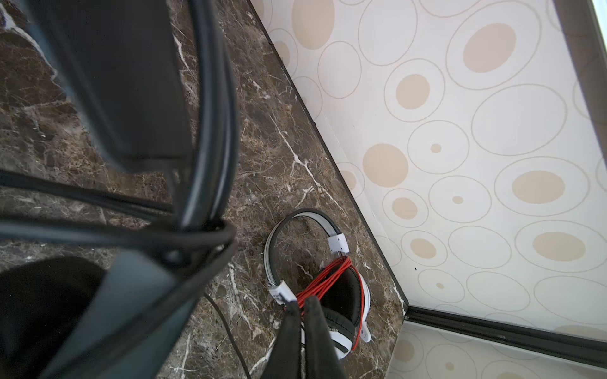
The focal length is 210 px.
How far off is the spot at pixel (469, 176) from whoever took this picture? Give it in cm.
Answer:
40.1 cm
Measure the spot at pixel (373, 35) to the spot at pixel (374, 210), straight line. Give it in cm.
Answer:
37.0 cm
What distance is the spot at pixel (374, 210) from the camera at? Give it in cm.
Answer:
56.7 cm
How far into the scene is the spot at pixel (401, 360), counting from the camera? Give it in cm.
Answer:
56.2 cm
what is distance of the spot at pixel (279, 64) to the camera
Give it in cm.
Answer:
48.3 cm
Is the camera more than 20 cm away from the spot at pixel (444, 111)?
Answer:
yes
